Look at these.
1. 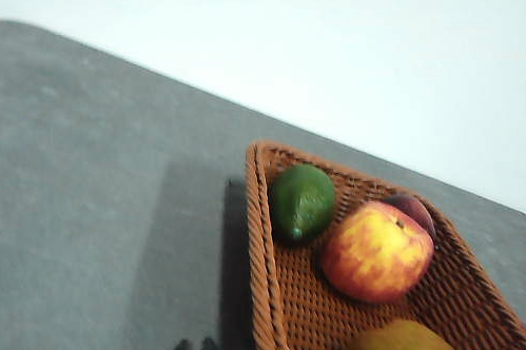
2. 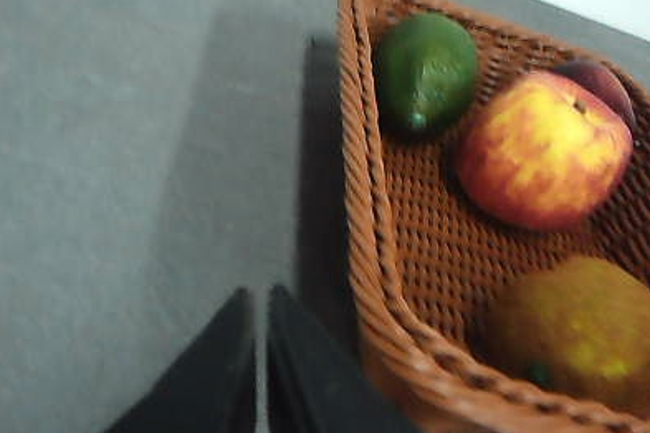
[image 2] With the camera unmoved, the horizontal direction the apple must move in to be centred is left.
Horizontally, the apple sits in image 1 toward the right.
